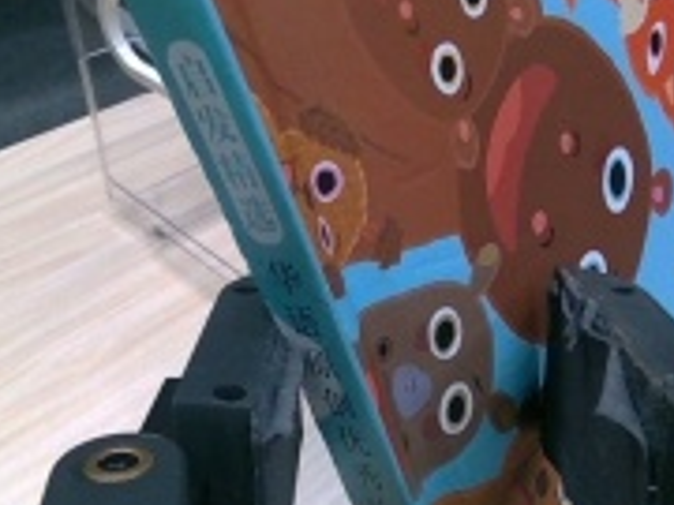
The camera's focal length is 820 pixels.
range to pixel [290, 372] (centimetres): 8.2
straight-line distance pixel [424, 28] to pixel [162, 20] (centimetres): 2.8
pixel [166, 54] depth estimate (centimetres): 7.5
